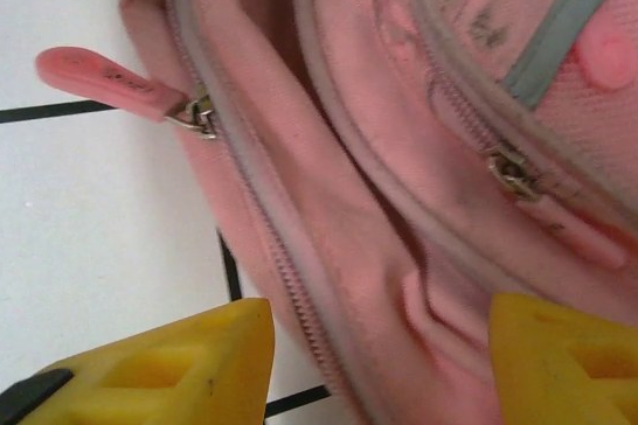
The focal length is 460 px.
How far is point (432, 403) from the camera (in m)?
0.107
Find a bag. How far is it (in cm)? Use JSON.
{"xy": [469, 71], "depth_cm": 10.0}
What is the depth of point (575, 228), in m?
0.107
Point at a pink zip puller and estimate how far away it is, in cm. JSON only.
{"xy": [80, 71], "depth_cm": 9.7}
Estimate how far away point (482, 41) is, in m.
0.102
